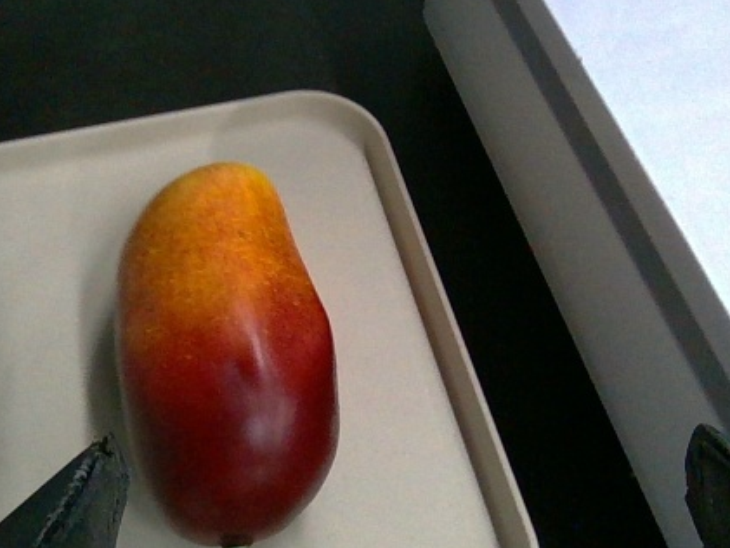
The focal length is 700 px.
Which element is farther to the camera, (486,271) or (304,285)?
(486,271)

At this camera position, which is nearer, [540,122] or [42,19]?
[540,122]

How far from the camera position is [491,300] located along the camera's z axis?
249 mm

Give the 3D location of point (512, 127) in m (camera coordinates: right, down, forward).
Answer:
(0.046, -0.046, 0.221)

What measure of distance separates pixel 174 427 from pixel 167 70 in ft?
0.632

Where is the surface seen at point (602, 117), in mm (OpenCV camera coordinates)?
(60, -40, 180)

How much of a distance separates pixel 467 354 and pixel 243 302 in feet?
0.263

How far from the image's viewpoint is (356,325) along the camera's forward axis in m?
0.241

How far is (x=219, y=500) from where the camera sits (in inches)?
6.60

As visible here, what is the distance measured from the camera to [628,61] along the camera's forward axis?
189mm

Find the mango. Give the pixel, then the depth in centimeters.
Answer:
[224, 356], 17.6 centimeters

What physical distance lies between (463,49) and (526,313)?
0.095 meters

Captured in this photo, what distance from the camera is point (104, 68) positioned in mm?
308

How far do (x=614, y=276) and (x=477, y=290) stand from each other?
7.6 centimetres

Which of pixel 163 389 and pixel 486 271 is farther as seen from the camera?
pixel 486 271

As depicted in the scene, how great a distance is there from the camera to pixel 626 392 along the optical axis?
0.184 meters

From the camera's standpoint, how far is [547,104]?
0.196 m

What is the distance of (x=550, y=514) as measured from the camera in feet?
0.694
